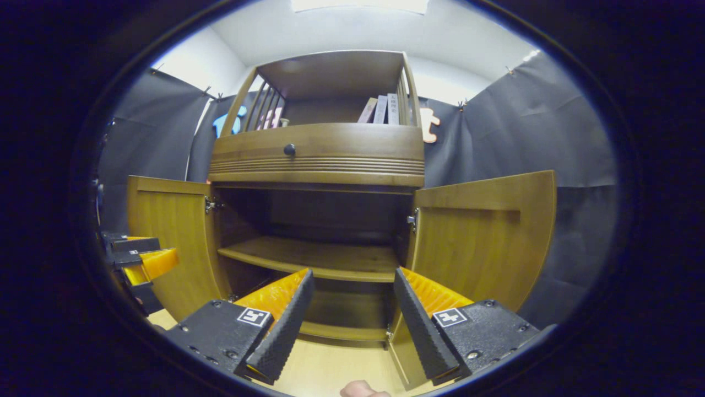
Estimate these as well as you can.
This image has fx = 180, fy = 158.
camera to the dark knob at (289, 149) longer than camera to the point at (484, 278)? Yes or no? Answer: yes
Work out how far the point at (416, 255) is from the camera's viewpoint. [cm] Answer: 33 cm
Given 20 cm, is the point at (407, 293) nearer the camera than that? Yes or no? Answer: yes
Depth check: which is nearer the camera, the point at (374, 307) or the point at (209, 247)? Answer: the point at (209, 247)
If you measured from the camera, how much farther would the point at (439, 110) be than the point at (428, 255) in cm? Answer: 74 cm
